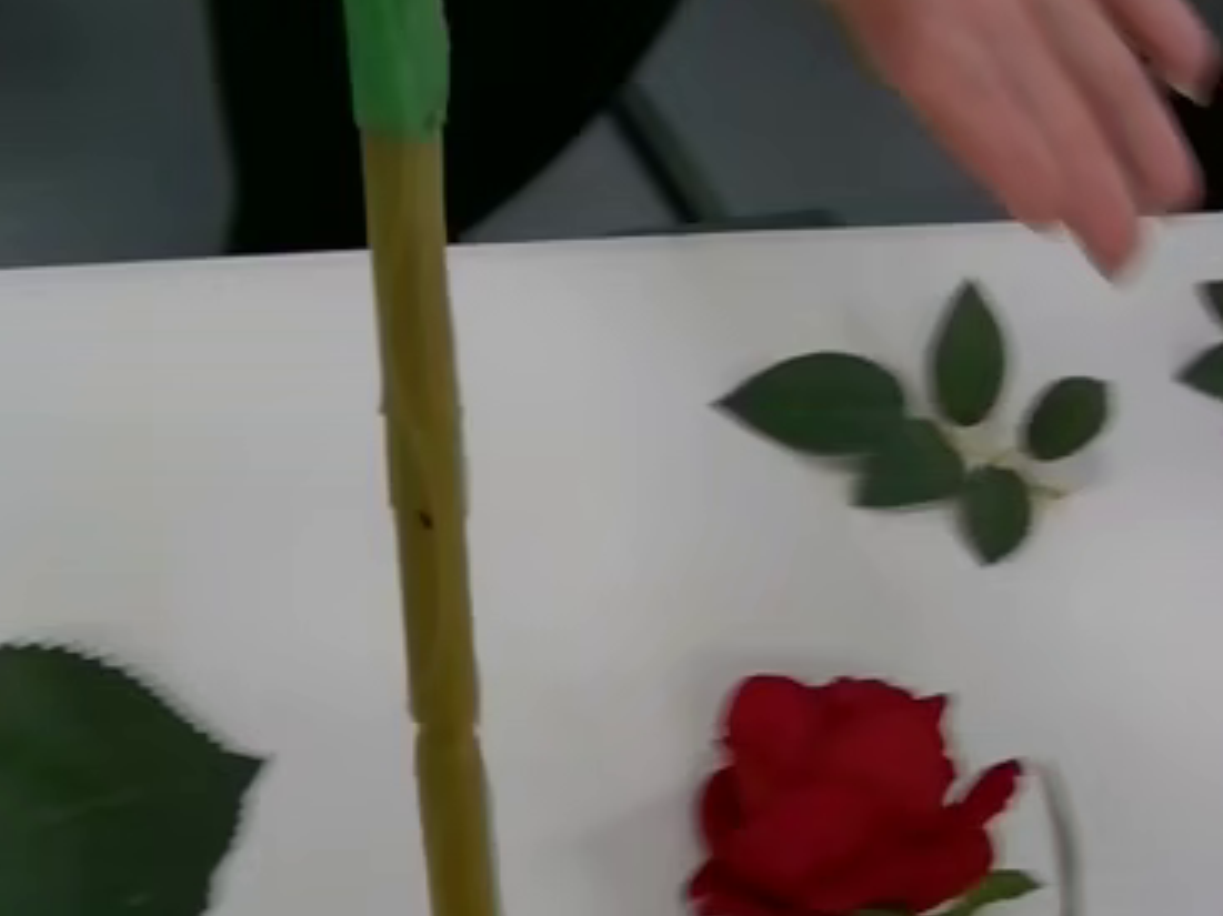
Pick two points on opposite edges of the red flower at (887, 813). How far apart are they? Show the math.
Actual size ≈ 8.0 cm
Opposite edges: (705, 792), (989, 825)
Size in the image = √((989 − 705)² + (825 − 792)²) = 286 px
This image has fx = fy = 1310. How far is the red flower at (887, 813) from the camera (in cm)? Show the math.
Distance = focal length × actual size ÷ size in the image = 1310 × 8.0 ÷ 286 = 36.6 cm
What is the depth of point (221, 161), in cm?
160.4
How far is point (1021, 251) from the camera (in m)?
0.613
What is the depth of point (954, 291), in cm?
58.0
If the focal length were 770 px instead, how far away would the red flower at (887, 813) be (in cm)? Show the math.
Distance = focal length × actual size ÷ size in the image = 770 × 8.0 ÷ 286 = 21.5 cm
